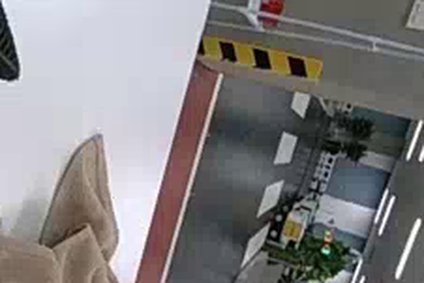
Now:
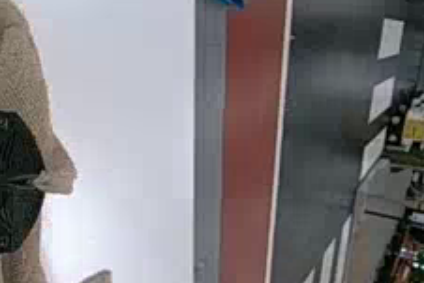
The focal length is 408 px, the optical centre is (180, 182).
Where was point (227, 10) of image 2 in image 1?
hidden
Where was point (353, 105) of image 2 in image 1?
[247, 199]
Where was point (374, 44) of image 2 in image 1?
[272, 151]
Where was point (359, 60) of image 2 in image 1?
[258, 162]
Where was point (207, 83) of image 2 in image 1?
hidden
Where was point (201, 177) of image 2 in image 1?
hidden
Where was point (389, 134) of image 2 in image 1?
[271, 229]
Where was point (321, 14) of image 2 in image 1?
[235, 118]
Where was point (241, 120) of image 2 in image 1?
hidden
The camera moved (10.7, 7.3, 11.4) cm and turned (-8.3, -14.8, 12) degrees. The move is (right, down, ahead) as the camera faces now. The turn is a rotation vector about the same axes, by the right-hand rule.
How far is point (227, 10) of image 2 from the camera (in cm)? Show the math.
In image 1: hidden, so can't triangulate
Estimated depth: about 214.5 cm
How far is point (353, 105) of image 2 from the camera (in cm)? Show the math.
In image 1: (247, 199)
Lens distortion: small
Corrected for the turn = (247, 199) rotated by (8.3, 14.8, -12) degrees = (359, 111)
Parallax in x = 359 - 353 = 6 px, too small to triangulate
Estimated depth: about 507.6 cm
